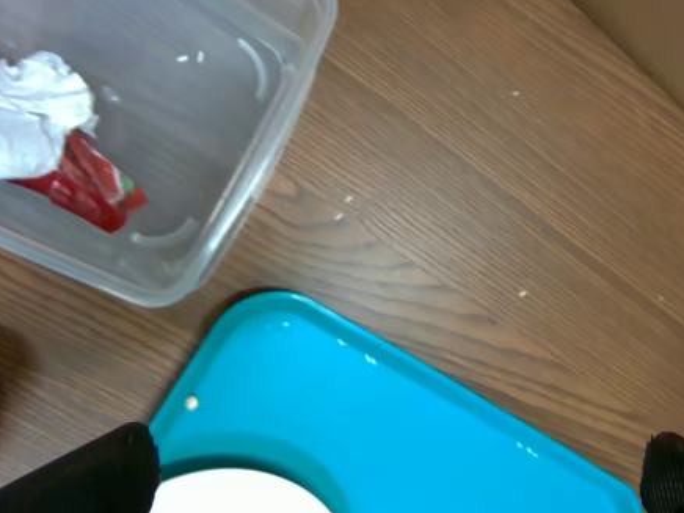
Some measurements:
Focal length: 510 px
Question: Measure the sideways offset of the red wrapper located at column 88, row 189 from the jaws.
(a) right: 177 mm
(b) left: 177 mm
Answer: b

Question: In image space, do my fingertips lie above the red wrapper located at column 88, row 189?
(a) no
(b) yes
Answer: a

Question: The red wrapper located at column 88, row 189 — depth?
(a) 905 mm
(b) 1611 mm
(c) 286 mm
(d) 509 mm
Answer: c

